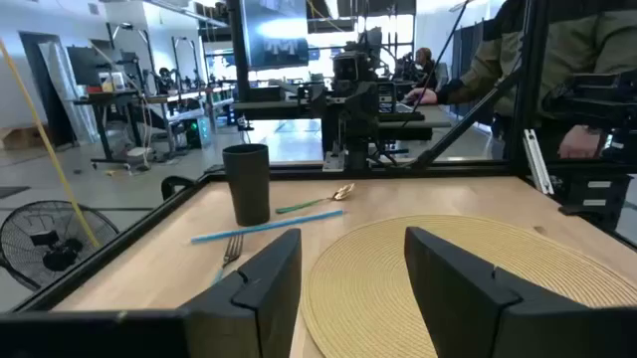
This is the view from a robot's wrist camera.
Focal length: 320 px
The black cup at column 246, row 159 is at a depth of 50.9 centimetres.
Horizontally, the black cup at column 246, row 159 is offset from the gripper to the left.
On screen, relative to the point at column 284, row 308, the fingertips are higher.
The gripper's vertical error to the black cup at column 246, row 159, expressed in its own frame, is 8.4 centimetres down.
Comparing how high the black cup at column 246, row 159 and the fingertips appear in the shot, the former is higher.
